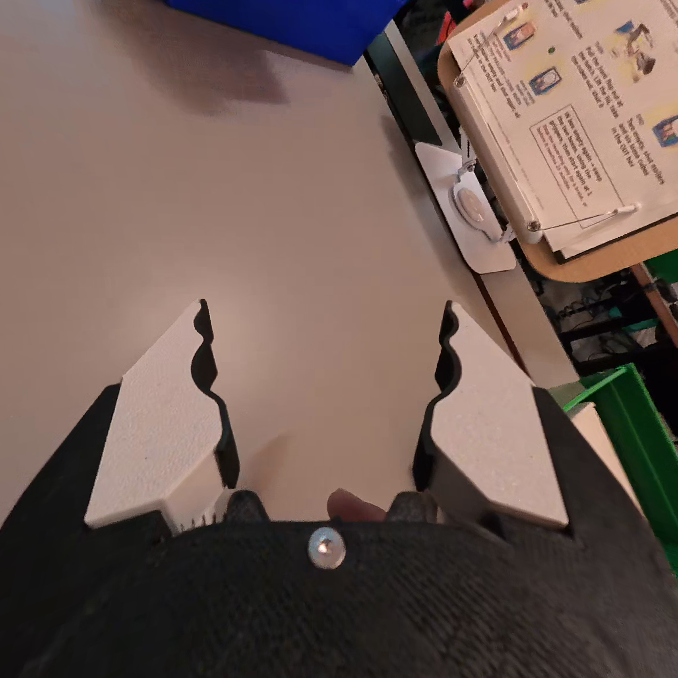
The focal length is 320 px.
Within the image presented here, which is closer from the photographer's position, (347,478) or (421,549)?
(421,549)

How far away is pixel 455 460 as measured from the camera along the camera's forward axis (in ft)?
0.225

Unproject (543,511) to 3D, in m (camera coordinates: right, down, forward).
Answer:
(0.037, 0.031, 0.062)

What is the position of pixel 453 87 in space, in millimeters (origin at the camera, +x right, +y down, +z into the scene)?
(136, -303, 379)

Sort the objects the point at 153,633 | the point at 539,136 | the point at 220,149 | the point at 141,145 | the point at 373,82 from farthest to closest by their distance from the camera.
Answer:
the point at 373,82
the point at 539,136
the point at 220,149
the point at 141,145
the point at 153,633

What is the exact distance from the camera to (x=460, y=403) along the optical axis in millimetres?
82

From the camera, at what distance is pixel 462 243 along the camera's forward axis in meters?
0.467

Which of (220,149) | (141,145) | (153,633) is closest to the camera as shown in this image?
(153,633)

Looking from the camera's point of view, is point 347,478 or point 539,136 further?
point 539,136

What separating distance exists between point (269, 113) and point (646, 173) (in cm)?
38.5

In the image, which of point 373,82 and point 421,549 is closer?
point 421,549

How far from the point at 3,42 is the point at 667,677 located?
381mm

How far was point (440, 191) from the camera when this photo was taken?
477 mm

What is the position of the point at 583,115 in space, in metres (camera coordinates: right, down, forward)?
(0.254, -0.235, 0.337)

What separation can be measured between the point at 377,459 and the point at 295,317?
133 mm

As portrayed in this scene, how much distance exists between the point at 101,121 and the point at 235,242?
0.121 m

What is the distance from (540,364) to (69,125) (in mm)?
589

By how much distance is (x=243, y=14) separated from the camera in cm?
31.7

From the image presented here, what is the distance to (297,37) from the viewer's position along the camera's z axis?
369 millimetres

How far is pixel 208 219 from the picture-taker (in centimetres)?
24.0

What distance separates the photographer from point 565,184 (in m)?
0.349

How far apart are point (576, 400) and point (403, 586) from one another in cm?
29.5

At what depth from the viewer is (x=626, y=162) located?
0.331 meters
